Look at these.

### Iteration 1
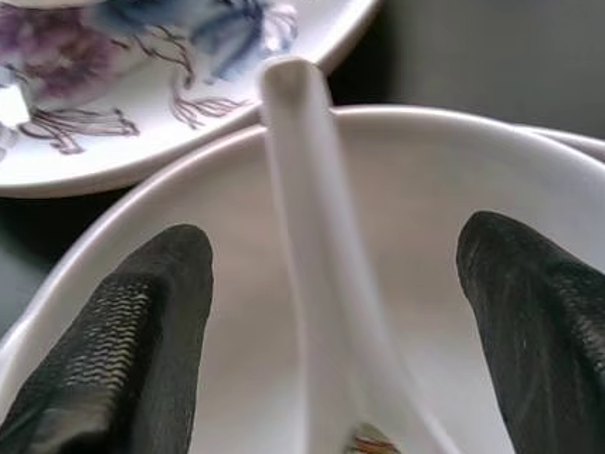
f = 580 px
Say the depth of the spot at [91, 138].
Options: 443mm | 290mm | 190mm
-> 190mm
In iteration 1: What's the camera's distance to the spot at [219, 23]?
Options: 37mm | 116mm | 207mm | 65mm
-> 207mm
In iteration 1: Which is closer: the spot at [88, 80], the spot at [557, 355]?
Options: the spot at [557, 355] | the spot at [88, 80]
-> the spot at [557, 355]

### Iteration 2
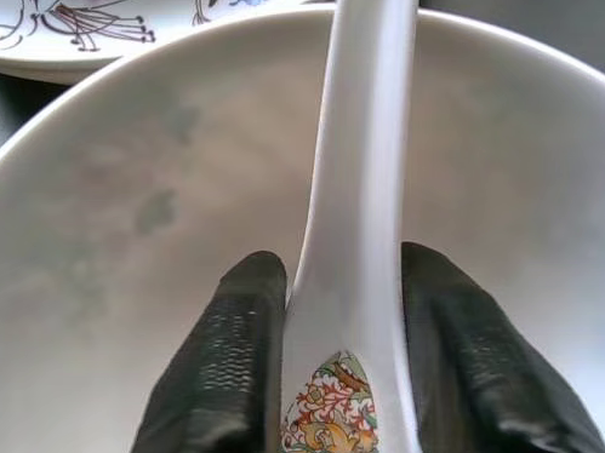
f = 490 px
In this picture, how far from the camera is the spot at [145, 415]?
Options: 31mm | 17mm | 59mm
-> 59mm
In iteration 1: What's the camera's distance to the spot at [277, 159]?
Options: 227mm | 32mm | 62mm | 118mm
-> 118mm
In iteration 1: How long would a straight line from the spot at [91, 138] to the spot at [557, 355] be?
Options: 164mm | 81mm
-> 164mm
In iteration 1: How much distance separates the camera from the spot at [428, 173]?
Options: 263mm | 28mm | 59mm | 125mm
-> 125mm
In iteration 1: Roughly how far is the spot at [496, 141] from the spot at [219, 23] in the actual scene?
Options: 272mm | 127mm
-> 127mm
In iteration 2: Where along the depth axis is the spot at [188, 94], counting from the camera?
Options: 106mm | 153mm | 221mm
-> 106mm
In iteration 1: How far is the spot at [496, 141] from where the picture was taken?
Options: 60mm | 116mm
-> 116mm
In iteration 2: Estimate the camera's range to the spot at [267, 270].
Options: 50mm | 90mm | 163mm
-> 90mm
